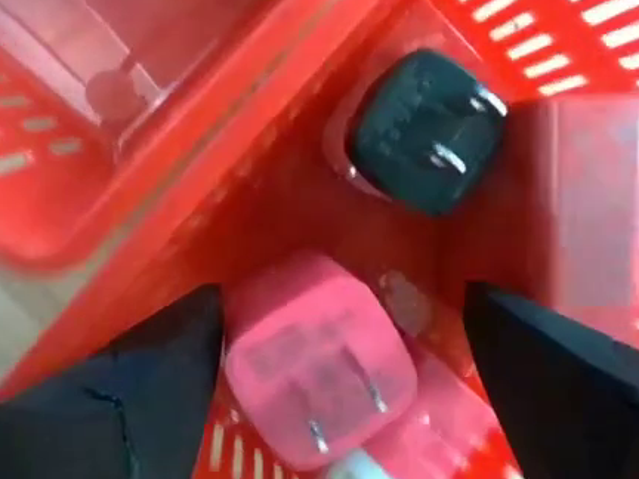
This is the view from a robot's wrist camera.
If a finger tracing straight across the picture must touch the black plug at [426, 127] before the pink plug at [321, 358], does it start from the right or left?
Right.
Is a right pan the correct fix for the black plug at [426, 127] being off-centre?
Yes.
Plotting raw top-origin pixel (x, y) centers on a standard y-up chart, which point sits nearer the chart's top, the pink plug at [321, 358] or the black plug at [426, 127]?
The pink plug.
